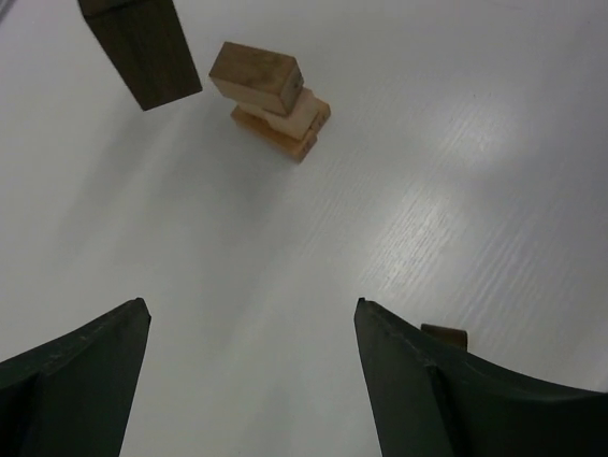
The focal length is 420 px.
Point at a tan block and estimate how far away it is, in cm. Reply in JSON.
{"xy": [260, 77], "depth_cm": 28.7}
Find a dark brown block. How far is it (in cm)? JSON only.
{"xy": [139, 32], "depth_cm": 15.2}
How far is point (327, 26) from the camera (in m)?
0.363
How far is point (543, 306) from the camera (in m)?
0.272
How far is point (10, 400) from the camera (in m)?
0.071
